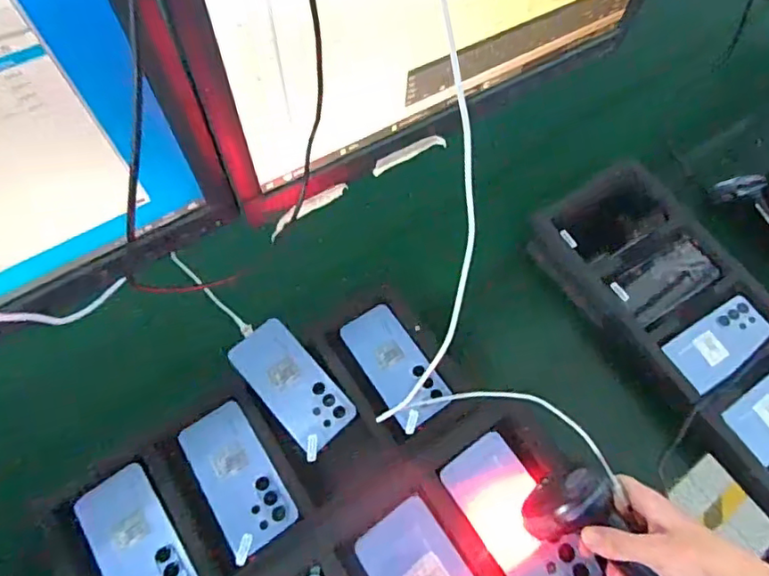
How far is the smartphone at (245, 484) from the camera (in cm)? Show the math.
Edges: (205, 415), (269, 543)
True size across the line of sight ~ 17.3 cm
Size in pixels = sqrt((269 - 205)**2 + (543 - 415)**2) = 143 px
Focal length ~ 560 px
Distance from the camera = focal length * true size / size in pixels = 560 * 17.3 / 143 = 67.7 cm
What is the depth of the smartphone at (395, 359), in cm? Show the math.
Edges: (358, 316), (431, 417)
True size across the line of sight ~ 17.0 cm
Size in pixels = sqrt((431 - 358)**2 + (417 - 316)**2) = 125 px
Distance from the camera = focal length * true size / size in pixels = 560 * 17.0 / 125 = 76.2 cm
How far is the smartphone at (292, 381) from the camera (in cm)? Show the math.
Edges: (249, 333), (335, 436)
True size across the line of sight ~ 17.5 cm
Size in pixels = sqrt((335 - 249)**2 + (436 - 333)**2) = 134 px
Distance from the camera = focal length * true size / size in pixels = 560 * 17.5 / 134 = 73.1 cm
